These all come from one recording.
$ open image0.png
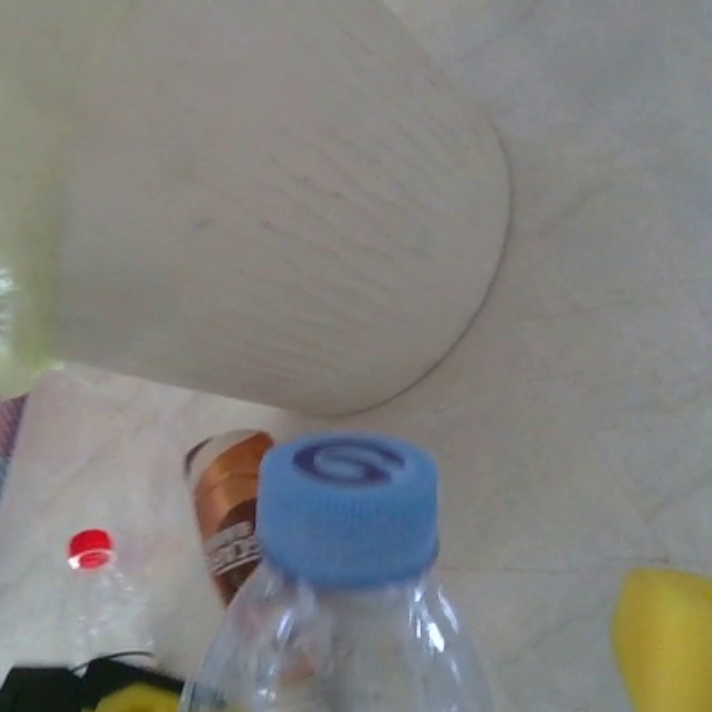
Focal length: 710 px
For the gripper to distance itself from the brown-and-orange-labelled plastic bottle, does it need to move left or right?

Right.

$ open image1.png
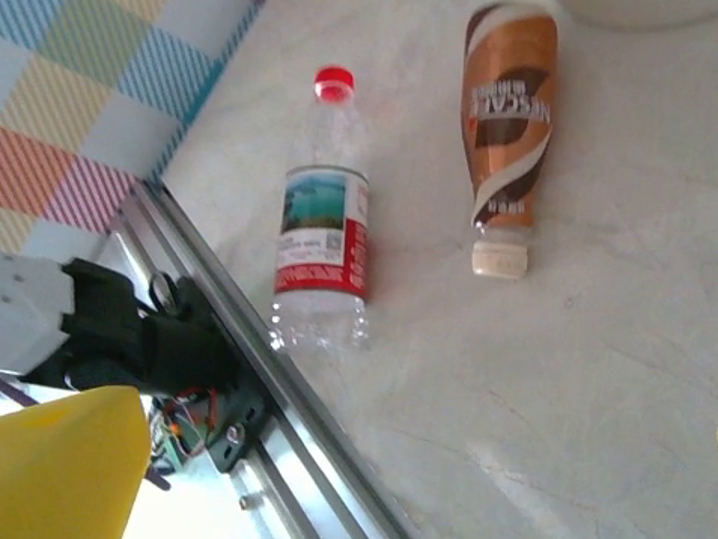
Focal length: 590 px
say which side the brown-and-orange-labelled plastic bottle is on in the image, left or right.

Right.

